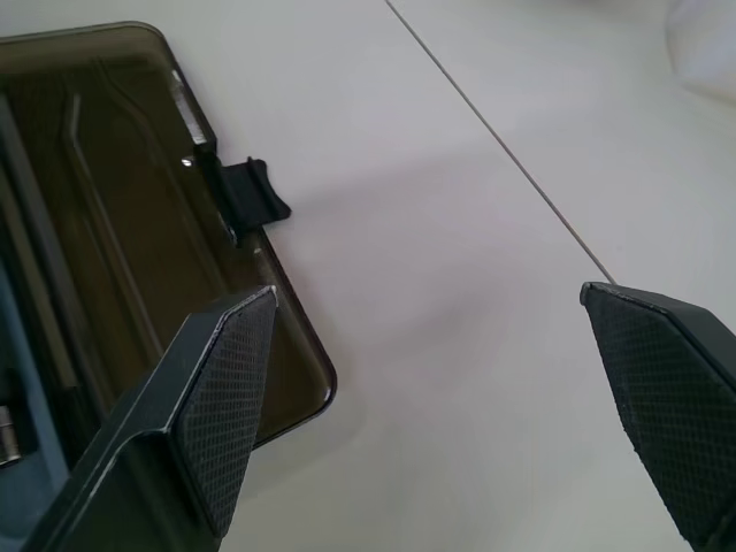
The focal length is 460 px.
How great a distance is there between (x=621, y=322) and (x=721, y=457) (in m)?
0.029

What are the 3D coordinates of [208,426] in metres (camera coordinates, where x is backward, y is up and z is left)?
(-0.066, -0.022, 0.022)

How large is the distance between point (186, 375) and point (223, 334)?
1.1 cm

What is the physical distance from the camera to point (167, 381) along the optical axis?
64 millimetres

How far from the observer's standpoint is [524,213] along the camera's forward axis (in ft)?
0.829

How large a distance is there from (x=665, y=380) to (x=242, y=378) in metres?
0.071

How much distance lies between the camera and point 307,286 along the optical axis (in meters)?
0.194

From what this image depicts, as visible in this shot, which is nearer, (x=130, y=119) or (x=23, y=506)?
(x=23, y=506)

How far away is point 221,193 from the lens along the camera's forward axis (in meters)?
0.200

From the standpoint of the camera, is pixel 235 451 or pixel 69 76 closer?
pixel 235 451

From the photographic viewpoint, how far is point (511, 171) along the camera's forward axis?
266 mm

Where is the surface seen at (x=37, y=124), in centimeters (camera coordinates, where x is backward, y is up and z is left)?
(-19.0, 6.4, 13.8)

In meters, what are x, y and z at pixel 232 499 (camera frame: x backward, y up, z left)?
(-0.073, -0.036, 0.021)

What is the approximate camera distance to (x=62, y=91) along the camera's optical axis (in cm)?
20.1

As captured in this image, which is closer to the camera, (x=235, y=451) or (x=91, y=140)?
(x=235, y=451)

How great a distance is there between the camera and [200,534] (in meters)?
0.066

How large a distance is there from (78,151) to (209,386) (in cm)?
17.2

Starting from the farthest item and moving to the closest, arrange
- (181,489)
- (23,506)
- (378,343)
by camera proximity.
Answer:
(378,343), (23,506), (181,489)

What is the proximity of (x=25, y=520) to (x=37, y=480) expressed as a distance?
0.035 ft

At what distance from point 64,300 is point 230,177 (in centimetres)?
8.2

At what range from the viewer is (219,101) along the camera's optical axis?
0.226 metres

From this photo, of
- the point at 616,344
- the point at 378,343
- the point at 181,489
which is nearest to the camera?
the point at 181,489

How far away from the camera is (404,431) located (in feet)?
0.549
